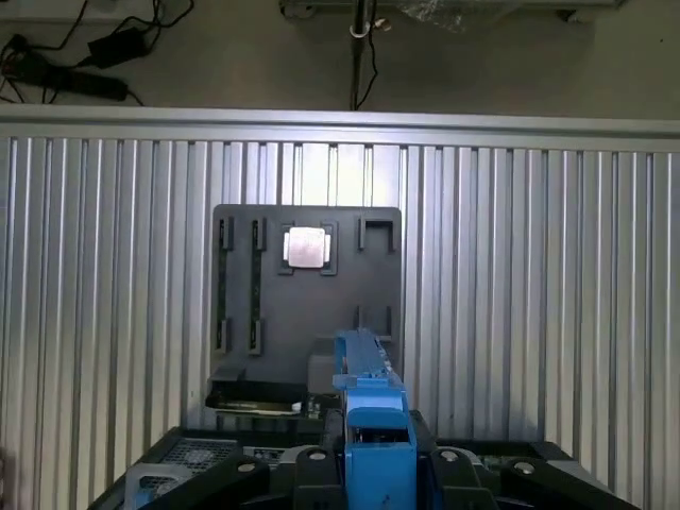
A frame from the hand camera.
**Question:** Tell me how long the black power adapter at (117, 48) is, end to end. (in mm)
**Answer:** 183mm

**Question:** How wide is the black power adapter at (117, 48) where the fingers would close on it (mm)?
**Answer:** 86mm

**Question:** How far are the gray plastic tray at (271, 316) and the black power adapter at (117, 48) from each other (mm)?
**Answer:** 1265mm

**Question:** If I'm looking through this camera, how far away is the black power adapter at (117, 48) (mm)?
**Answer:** 1290mm

